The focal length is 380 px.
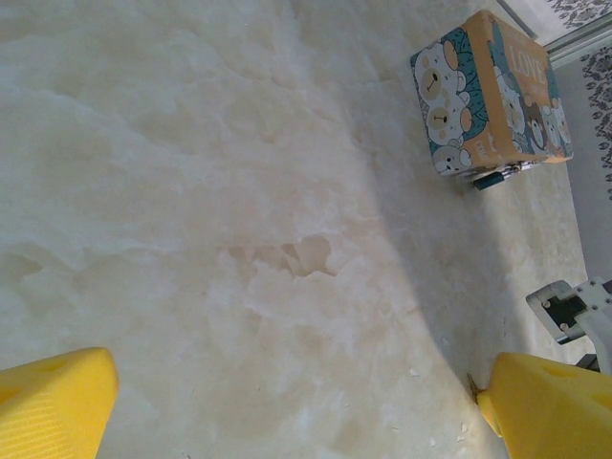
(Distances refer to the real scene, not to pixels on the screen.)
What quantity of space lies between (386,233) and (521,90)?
0.194 metres

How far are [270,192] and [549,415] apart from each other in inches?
7.10

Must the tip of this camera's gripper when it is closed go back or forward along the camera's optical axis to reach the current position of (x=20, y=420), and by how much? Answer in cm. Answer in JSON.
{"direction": "back", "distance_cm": 2.9}

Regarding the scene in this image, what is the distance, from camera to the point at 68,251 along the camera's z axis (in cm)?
15.7

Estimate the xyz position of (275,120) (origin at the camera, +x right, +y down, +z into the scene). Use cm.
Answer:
(-1.5, -7.2, 24.3)

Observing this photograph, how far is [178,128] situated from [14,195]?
8.1 centimetres

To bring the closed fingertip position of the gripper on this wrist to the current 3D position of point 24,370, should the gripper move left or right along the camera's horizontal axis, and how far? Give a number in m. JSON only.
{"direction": "left", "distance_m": 0.058}

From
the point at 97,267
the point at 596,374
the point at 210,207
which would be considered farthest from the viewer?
the point at 210,207

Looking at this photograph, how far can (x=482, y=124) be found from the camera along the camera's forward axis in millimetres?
320

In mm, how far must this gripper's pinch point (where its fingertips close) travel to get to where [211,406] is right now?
112

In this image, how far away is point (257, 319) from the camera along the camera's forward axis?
208 millimetres

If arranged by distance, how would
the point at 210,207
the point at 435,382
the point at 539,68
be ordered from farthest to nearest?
the point at 539,68
the point at 435,382
the point at 210,207

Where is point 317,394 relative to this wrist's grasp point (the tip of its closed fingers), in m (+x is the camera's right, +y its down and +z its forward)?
(0.010, 0.063, 0.131)

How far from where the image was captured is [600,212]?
65.1cm

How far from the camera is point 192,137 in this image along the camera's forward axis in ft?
0.667

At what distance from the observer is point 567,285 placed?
0.282 meters

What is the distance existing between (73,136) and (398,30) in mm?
320

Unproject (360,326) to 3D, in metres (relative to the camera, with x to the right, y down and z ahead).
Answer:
(0.041, 0.064, 0.257)

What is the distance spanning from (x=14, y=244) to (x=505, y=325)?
0.421m

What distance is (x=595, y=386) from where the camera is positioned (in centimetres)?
7.2

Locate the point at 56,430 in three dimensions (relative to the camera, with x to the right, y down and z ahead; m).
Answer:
(-0.048, 0.039, 0.074)

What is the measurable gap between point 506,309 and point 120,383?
383 millimetres

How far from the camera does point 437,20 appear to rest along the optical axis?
16.73 inches

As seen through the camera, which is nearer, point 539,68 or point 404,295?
point 404,295

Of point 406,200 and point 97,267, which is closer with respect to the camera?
point 97,267

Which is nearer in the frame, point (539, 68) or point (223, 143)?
point (223, 143)

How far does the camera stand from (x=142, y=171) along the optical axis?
0.183 m
